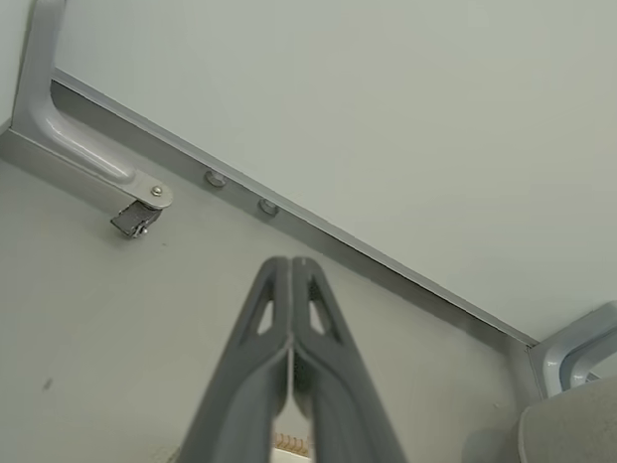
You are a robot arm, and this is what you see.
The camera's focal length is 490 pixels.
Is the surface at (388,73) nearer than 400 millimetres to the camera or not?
No.

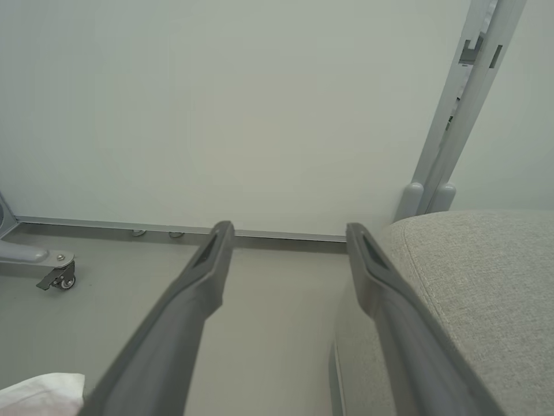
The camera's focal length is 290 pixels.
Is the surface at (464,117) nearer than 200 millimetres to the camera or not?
No.

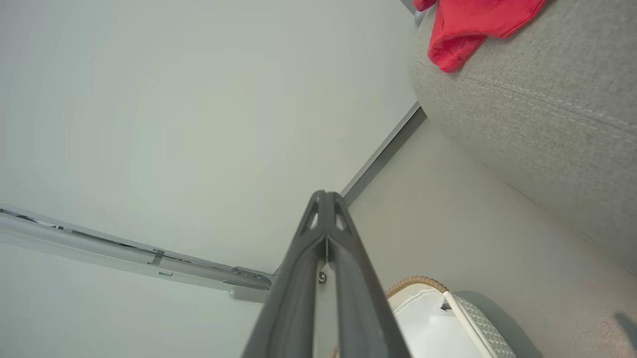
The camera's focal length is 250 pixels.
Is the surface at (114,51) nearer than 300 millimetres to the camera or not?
No.

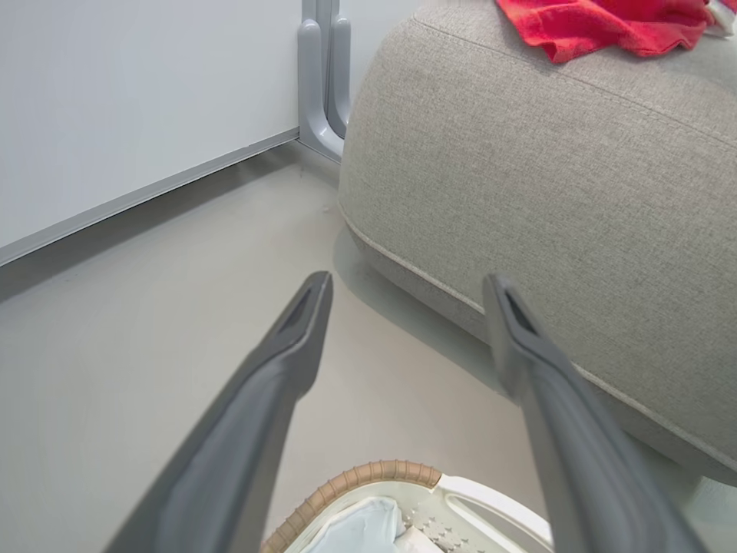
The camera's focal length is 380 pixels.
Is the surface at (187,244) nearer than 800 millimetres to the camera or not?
Yes.

